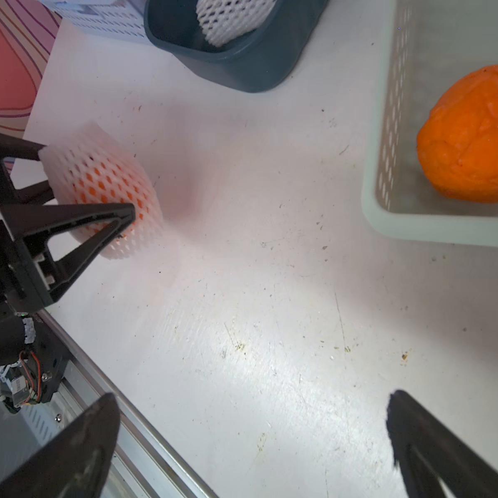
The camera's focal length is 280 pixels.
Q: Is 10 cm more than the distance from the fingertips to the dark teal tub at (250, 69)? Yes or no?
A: no
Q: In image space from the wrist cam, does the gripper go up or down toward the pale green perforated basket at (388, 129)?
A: up
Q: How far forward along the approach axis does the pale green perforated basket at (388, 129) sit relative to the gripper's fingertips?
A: about 10.7 cm
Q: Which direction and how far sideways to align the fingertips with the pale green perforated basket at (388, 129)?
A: right 7.3 cm
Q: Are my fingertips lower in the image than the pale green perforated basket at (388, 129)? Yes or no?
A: yes
